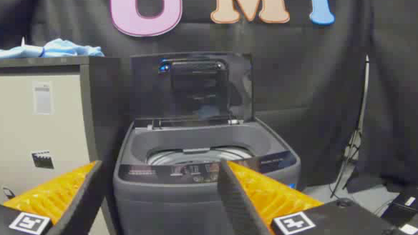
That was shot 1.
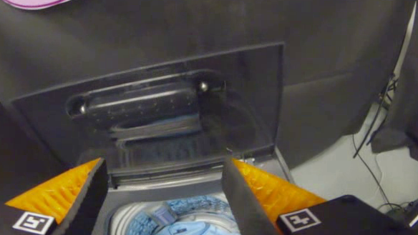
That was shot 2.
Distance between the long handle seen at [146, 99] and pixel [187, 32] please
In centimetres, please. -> 21.0
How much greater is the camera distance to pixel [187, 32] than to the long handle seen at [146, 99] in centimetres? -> 13.7
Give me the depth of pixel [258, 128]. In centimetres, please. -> 36.8
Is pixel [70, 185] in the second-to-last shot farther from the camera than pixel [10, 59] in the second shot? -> no
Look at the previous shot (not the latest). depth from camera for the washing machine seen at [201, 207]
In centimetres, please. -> 36.6
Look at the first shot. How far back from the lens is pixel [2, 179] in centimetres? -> 34.3
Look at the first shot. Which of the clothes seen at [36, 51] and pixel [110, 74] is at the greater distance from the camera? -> pixel [110, 74]
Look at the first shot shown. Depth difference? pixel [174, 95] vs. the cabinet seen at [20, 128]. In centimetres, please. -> 33.6
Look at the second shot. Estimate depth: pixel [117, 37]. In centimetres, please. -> 37.9
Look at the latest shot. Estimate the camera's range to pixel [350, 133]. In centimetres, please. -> 109.9
